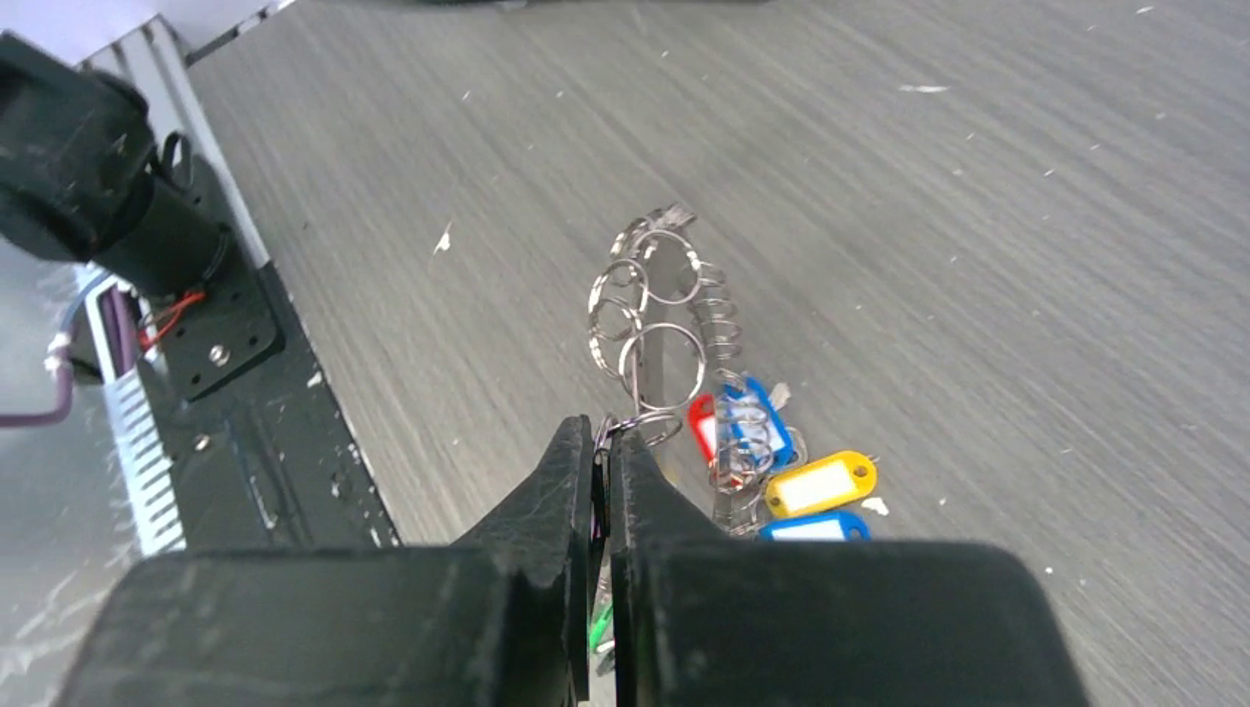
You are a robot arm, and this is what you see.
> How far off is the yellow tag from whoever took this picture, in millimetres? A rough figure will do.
278 millimeters
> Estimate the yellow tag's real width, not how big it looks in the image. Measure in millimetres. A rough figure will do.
21 millimeters
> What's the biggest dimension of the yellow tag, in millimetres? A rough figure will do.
49 millimeters
